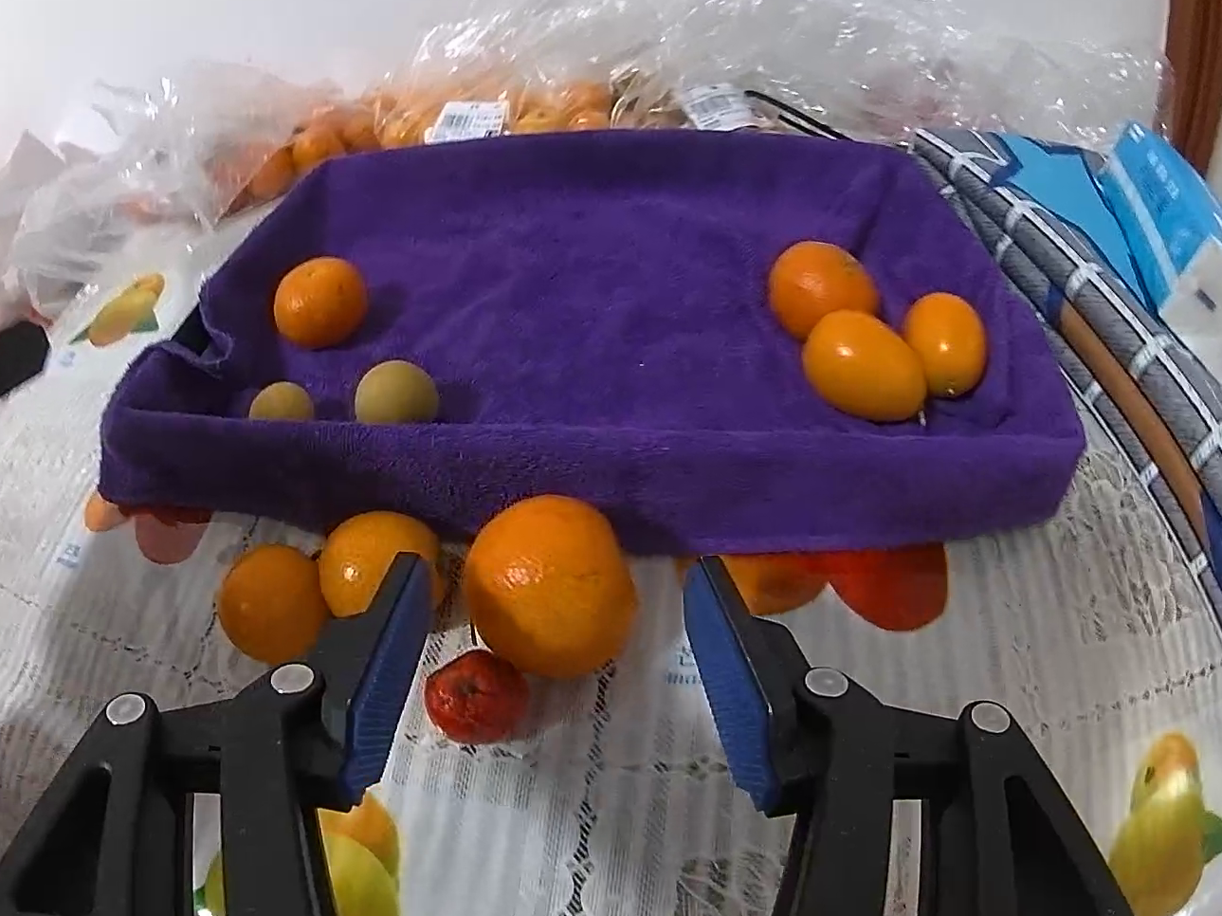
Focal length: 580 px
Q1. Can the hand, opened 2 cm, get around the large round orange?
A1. No.

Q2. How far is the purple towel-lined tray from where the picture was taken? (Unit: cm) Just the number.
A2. 14.3

